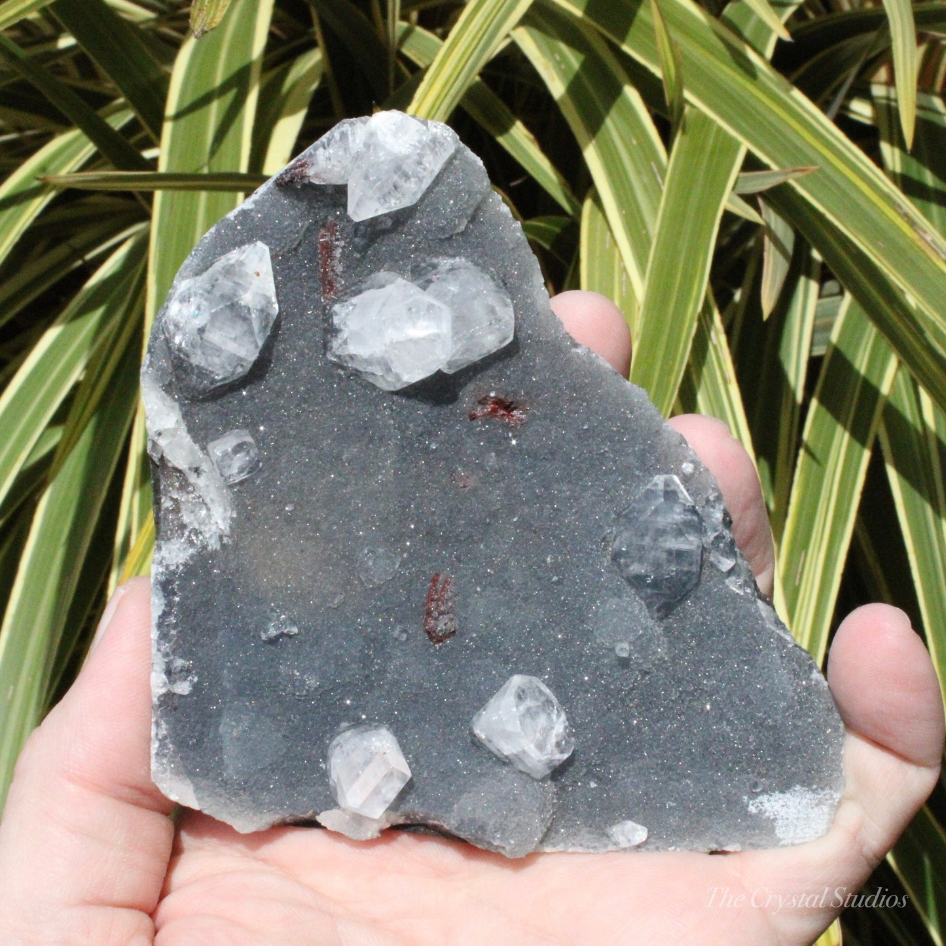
- the crystal cluster specimen distance to camera: 26.1 centimeters
- extra depth of the green plant leaf seen at (833, 473) over the surface at (371, 577): 6.8 centimeters
- the surface at (238, 798) depth estimate: 26.2 centimeters
- 3D distance between the green plant leaf seen at (833, 473) and the surface at (371, 577): 11.7 centimeters
- the clear apophyllite crystal seen at (222, 317) depth: 25.0 centimeters
- the surface at (442, 754) depth (from camera): 26.3 centimeters
- distance camera to the surface at (431, 624): 26.2 centimeters
